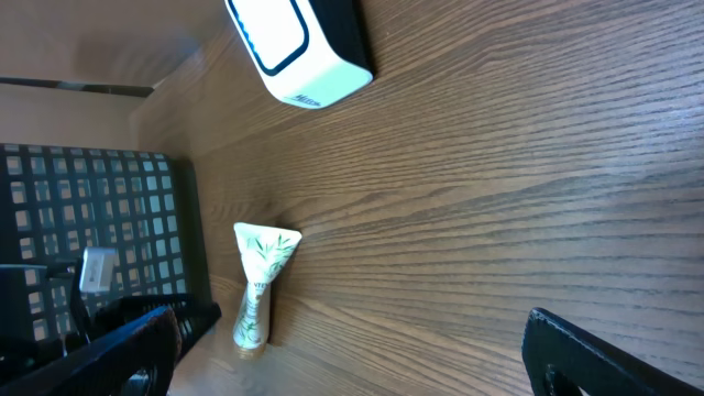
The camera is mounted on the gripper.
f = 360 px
Q: Is the spot at pixel column 552, row 149 further back in the scene than the spot at pixel column 250, row 105?
A: no
Q: Which is the far one, the spot at pixel column 575, row 272 or the spot at pixel column 19, row 20?
A: spot at pixel column 19, row 20
Q: Is it more than 30 in from the camera to the spot at pixel column 336, row 289?
A: no
Q: Of the two, the spot at pixel column 620, row 174 and the spot at pixel column 168, row 45, which is closest to the camera?
A: spot at pixel column 620, row 174
Q: how far is it the spot at pixel column 19, row 20 to the spot at pixel column 620, row 174
[inches] Number only.
A: 27.1
